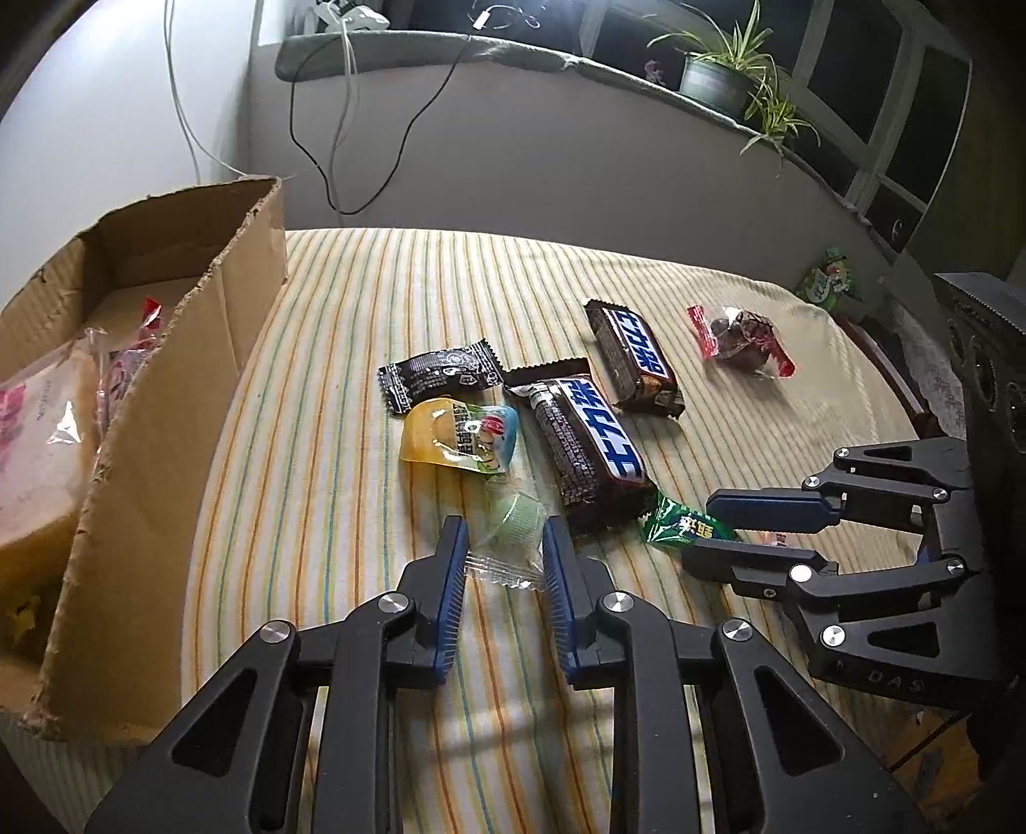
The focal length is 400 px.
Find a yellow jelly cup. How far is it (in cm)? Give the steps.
Pixel: (459, 437)
Edge pixels: (402, 428), (515, 443)
Apparent size = √((515 - 402)² + (443 - 428)²) = 114 px
Actual size ≈ 4.1 cm
Distance from the camera = focal length · actual size / apparent size = 400 · 4.1 / 114 = 14.4 cm
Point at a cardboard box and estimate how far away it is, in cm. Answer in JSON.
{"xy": [186, 398], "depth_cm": 9.5}
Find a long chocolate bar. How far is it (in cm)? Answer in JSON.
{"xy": [587, 453], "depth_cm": 13.9}
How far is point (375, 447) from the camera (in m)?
0.144
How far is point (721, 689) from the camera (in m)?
0.055
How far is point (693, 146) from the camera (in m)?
0.486
